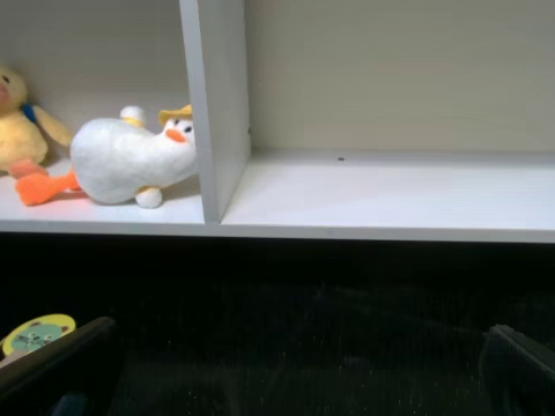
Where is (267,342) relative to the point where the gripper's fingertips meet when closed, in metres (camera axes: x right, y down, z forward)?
(-0.015, 0.083, 0.222)

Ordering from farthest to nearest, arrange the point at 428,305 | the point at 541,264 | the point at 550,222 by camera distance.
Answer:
the point at 541,264 > the point at 428,305 > the point at 550,222

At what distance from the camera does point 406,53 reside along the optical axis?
413mm

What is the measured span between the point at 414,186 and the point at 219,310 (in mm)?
226

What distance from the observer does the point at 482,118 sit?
43.9 cm

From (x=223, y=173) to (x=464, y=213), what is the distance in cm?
21.2

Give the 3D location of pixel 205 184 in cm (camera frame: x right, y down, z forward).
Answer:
(-5.7, -1.9, 30.6)

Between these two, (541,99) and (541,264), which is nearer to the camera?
(541,264)

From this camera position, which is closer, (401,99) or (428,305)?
(428,305)

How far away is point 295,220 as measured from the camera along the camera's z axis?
32.0 centimetres

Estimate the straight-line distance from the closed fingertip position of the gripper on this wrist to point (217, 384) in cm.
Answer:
22.1

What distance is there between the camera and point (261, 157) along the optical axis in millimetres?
460

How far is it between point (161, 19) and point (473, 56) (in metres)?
0.34

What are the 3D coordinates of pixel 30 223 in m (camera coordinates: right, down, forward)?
(-0.207, 0.013, 0.331)

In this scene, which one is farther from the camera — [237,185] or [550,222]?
[237,185]

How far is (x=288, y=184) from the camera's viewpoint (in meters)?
0.39

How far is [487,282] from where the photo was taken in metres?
0.37

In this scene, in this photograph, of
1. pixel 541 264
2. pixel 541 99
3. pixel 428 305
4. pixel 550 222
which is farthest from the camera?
pixel 541 99

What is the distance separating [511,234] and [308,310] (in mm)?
188

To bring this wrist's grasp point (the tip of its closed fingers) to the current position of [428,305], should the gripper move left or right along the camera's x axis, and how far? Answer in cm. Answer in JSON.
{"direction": "right", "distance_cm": 13.6}

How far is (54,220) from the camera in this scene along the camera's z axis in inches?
12.92

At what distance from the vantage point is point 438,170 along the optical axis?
1.351 ft

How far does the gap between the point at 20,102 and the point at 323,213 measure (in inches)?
13.48

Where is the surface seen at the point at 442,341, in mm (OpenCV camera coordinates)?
(139, 113, 310)

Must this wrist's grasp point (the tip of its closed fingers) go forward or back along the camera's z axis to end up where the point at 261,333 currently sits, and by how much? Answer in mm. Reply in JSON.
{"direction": "forward", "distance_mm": 231}

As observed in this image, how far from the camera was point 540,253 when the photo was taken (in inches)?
15.73

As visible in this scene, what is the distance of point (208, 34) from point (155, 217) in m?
0.15
